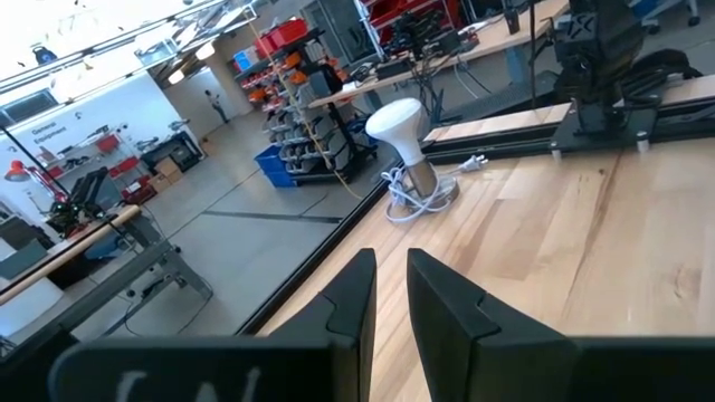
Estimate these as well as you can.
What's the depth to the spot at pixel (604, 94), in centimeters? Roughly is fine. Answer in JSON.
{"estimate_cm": 49}
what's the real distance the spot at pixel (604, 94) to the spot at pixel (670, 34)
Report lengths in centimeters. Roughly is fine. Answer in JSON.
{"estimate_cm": 323}
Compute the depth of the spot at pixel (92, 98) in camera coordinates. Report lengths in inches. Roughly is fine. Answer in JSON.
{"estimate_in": 184}
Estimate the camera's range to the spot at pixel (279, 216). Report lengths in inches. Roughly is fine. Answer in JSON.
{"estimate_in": 135}
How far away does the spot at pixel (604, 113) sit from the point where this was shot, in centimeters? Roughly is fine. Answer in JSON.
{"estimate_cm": 50}
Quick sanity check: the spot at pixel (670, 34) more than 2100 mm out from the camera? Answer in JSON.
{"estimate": true}
